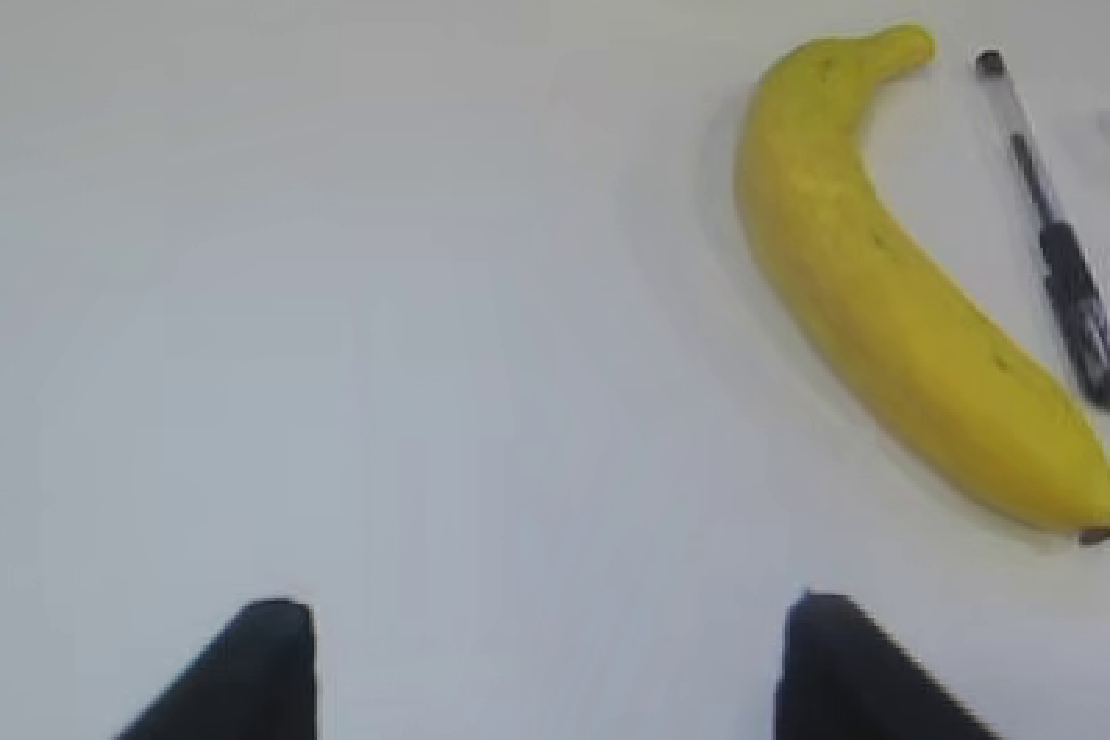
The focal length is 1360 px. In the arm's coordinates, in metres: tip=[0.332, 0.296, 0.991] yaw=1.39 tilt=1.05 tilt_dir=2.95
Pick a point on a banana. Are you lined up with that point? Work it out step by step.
Banana: pixel (894, 282)
Going straight down, the gripper lands: below the picture
Offset right in the picture ≈ 0.106 m
Offset up in the picture ≈ 0.204 m
Picture right, in the arm's axes = (cos(yaw), sin(yaw)) = (cos(1.39), sin(1.39)) = (0.180, 0.984)
Picture up, in the arm's axes = (-sin(yaw), cos(yaw)) = (-0.984, 0.180)
Move = offset right · picture right + offset up · picture up = 0.106 · (0.180, 0.984) + 0.204 · (-0.984, 0.180) = (-0.182, 0.141) m
Goal = tip + move = (0.332, 0.296) + (-0.182, 0.141) = (0.150, 0.437) m
Distance to move = √((-0.182)² + 0.141²) = 0.230 m
Lined up (within 0.02 m)? 0.230 ≥ 0.02, so no
